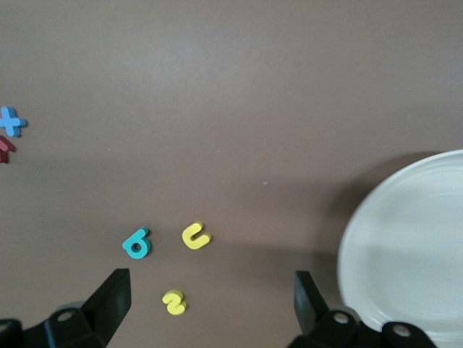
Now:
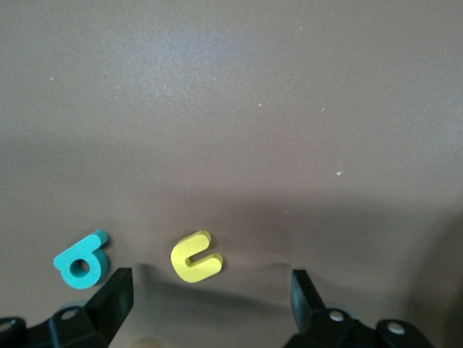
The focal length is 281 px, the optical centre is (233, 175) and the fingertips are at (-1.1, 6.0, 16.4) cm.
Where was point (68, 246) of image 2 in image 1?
[128, 236]
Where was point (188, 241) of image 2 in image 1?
[190, 227]
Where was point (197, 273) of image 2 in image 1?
[197, 244]
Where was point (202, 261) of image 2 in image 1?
[199, 237]
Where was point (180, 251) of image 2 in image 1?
[186, 233]
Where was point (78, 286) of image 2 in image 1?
[136, 257]
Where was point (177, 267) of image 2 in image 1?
[186, 241]
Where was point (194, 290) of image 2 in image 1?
[197, 253]
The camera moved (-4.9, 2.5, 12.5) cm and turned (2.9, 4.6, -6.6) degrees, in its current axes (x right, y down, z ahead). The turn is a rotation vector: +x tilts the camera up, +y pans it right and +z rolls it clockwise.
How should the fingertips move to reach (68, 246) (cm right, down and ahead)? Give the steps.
Same point in image 1: (128, 236)
Lens distortion: small, but the point shifts too little to triangulate reliably
Depth ≈ 16.2 cm
Right of the camera = (x - centre x) * depth / focal length = (68 - 233) * 16.2 / 281 = -9.5 cm
Down from the camera = (y - centre y) * depth / focal length = (246 - 175) * 16.2 / 281 = 4.1 cm
From the fingertips = (right, down, depth) - fingertips = (-9.5, 4.1, 16.2) - (-1.1, 6.0, 16.4) = (-8.4, -1.9, -0.2) cm
Would closing now pinch that exact spot? no
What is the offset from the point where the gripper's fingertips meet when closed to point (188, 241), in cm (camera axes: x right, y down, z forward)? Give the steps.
Same point in image 1: (190, 227)
Lens distortion: small
Without the rotation = (190, 227) rotated by (-2.9, -4.6, 6.6) degrees = (159, 236)
Disparity in x = 159 - 188 = -29 px
Pixels from centre = 159 - 233 = -74 px
Depth = (focal length * move right - pixels from centre * move ahead) / disparity = (281 * (-4.9) - (-74) * 12.5) / (-29) = (-1376.9 - (-925)) / (-29) = -451.9 / (-29) = 15.6 cm
Right of the camera = (x - centre x) * depth / focal length = (188 - 233) * 15.6 / 281 = -2.5 cm
Down from the camera = (y - centre y) * depth / focal length = (241 - 175) * 15.6 / 281 = 3.7 cm
From the fingertips = (right, down, depth) - fingertips = (-2.5, 3.7, 15.6) - (-1.1, 6.0, 16.4) = (-1.4, -2.3, -0.8) cm
Would closing now pinch that exact spot? no
